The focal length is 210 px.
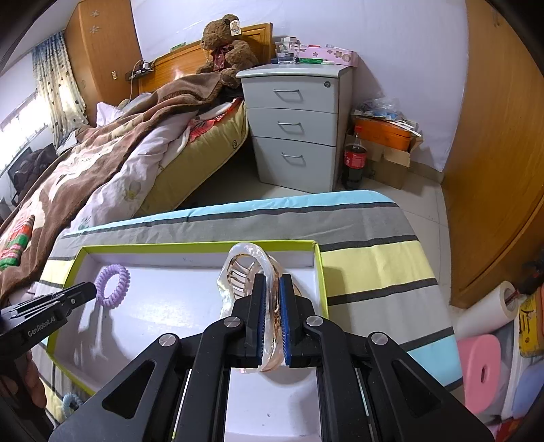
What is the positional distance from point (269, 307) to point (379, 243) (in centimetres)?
13.0

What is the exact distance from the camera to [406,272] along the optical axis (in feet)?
0.518

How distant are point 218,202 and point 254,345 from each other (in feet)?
3.172

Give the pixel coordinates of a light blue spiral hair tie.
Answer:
(70, 401)

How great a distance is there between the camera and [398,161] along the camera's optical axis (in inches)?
31.07

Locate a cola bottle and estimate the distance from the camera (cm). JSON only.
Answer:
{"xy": [354, 163], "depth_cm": 83.5}

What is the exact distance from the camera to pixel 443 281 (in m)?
0.593

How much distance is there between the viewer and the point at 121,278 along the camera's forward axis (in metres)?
0.176

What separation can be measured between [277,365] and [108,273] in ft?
0.685

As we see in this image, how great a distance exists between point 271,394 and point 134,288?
0.535 ft

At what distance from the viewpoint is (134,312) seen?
15.7 centimetres

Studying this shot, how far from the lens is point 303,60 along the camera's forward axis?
0.704 metres

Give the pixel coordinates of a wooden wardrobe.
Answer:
(500, 136)

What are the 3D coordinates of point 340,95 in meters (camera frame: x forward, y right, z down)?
(0.618, 0.256, -0.484)

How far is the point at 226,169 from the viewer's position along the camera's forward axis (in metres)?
1.157

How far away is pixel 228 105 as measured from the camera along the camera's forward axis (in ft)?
2.580

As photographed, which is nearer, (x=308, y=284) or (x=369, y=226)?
(x=308, y=284)

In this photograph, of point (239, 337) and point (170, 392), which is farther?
point (239, 337)

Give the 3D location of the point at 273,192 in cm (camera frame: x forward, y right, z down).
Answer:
(100.2, 1.3, -17.1)

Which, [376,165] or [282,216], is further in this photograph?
[376,165]
